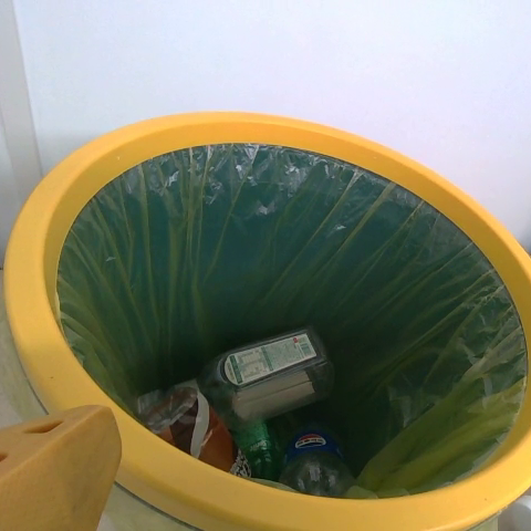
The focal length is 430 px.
[request] If the gripper ignored the item closer to the image's top edge, which of the plastic bottle near (313, 451) or the white label near (266, 371) would it pick?
(A) the plastic bottle
(B) the white label
[reply] (A)
[request] After a horizontal flip of this photo, the gripper would be on which side of the white label near (266, 371): right or left?
(A) left
(B) right
[reply] (A)
